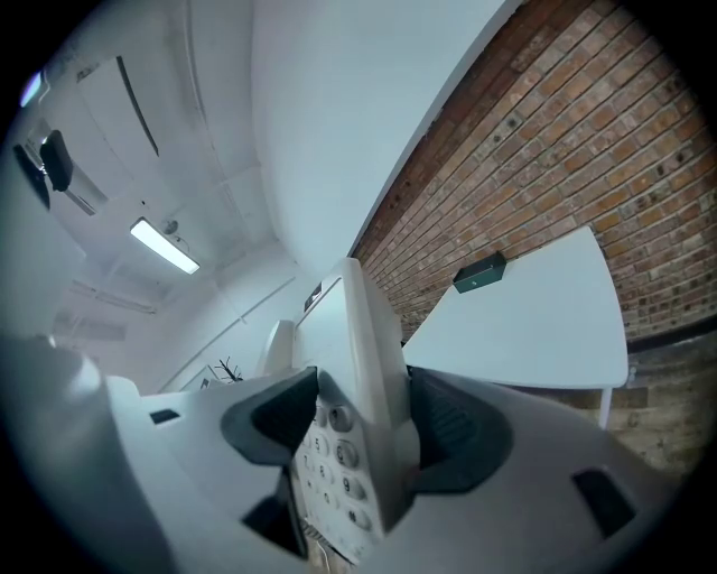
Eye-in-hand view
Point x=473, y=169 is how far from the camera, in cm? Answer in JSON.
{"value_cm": 53.7}
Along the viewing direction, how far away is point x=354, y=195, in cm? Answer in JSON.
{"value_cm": 95.4}
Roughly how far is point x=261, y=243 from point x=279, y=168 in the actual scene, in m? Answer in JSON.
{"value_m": 2.122}
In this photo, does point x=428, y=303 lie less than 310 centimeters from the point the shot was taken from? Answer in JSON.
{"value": true}
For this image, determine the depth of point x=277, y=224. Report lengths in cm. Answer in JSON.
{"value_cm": 262.5}
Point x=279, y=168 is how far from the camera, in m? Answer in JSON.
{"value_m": 1.371}
